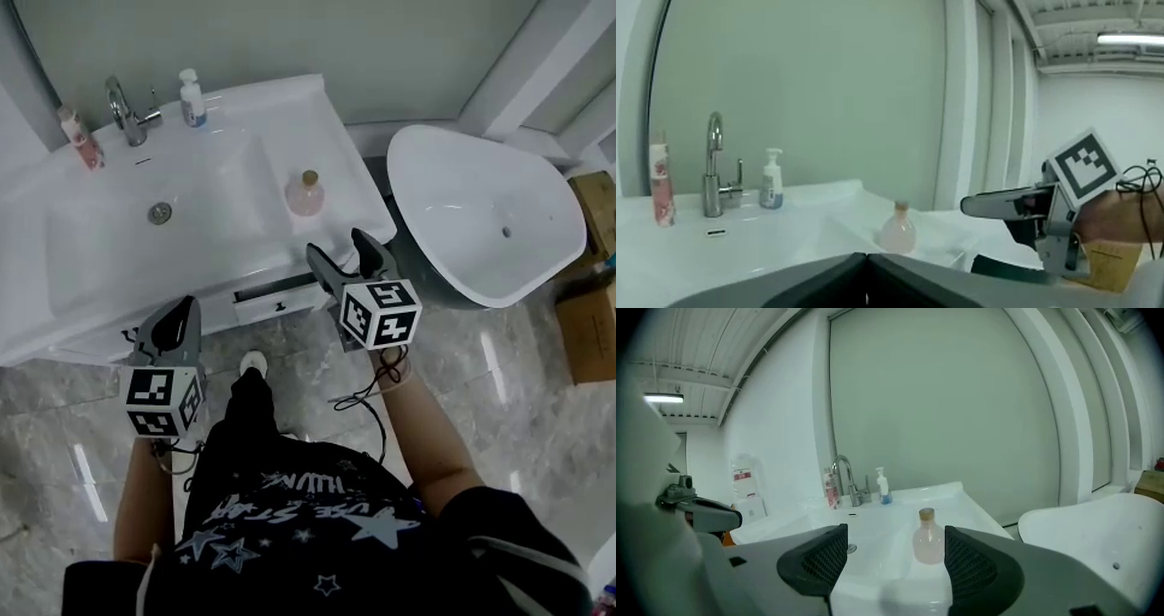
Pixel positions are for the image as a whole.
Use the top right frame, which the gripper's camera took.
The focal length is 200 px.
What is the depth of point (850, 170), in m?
0.93
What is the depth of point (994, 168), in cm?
194.5
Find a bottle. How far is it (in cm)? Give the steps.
Location: (898, 230)
Edges: (885, 222), (916, 236)
Size in pixels = √((916 - 885)² + (236 - 222)²) = 34 px
Real size ≈ 7.3 cm
Distance from the camera = focal length × real size / size in pixels = 200 × 7.3 / 34 = 42.9 cm
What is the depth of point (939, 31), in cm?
124.2
